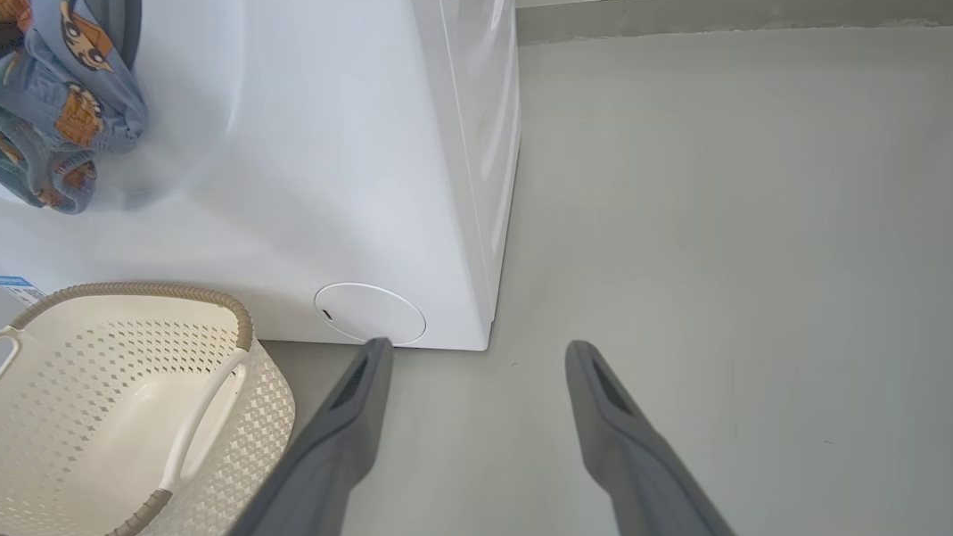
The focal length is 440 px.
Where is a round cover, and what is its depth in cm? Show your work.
Pixel: (371, 314)
Endpoints: (314, 297), (424, 330)
Size in the image = √((424 − 314)² + (330 − 297)²) = 115 px
True size ≈ 10.5 cm
Distance from the camera = focal length × true size / size in the image = 440 × 10.5 / 115 = 40.2 cm
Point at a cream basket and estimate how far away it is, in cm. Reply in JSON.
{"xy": [160, 289], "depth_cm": 40.8}
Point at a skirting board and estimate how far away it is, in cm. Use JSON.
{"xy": [741, 14], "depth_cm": 79.8}
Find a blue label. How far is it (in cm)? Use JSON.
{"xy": [15, 286], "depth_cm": 48.5}
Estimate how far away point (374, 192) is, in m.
0.287
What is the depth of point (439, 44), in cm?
23.6
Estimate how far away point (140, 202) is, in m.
0.336
